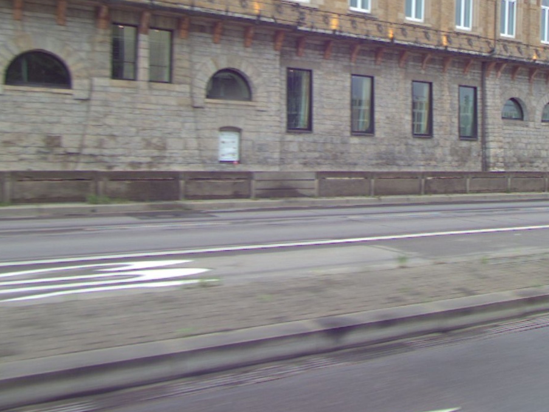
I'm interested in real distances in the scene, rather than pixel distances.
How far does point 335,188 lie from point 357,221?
5.74m

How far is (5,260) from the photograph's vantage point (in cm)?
837

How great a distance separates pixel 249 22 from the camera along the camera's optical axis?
20.1 m

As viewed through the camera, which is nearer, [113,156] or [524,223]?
[524,223]

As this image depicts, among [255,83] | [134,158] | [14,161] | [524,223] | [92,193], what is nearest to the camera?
[524,223]

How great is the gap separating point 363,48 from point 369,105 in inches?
87.1

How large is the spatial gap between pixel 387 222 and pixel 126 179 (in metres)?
7.07

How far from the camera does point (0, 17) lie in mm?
17333

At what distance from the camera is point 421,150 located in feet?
82.7

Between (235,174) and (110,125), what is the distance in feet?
14.5

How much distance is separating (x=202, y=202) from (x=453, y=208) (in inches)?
271

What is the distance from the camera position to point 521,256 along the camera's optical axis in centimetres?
750

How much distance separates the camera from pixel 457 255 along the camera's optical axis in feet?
24.9

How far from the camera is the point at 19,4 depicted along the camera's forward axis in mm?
17581

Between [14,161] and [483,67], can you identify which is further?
[483,67]

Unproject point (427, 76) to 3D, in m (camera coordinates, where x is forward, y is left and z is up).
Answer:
(25.19, -6.66, 5.39)

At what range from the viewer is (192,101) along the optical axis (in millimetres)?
19929

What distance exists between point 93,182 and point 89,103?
151 inches

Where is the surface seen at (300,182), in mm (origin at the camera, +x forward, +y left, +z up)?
(18411, -821, 695)

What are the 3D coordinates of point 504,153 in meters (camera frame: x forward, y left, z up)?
(27.53, -10.92, 2.35)

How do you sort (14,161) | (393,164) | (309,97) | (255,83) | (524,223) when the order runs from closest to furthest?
(524,223), (14,161), (255,83), (309,97), (393,164)

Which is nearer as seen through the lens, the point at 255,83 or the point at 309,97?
the point at 255,83

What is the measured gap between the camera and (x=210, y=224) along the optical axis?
41.0ft
